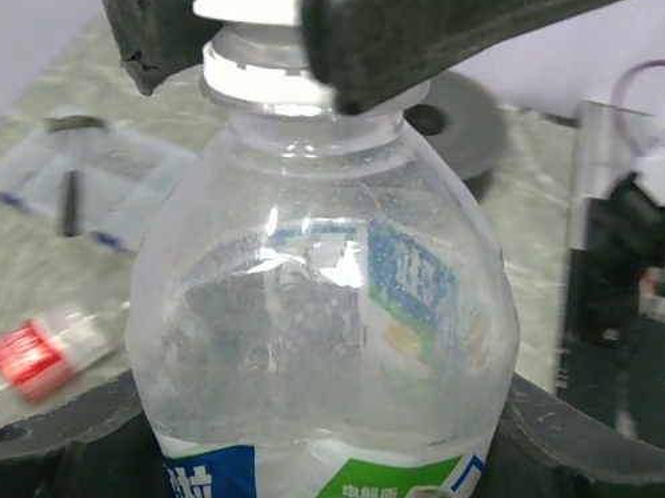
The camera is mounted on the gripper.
Find the blue-white labelled bottle. Give the pixel, then the depth in mm. <319, 345>, 75 mm
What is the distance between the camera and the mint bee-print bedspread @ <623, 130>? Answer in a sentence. I can't find the mint bee-print bedspread in this picture.
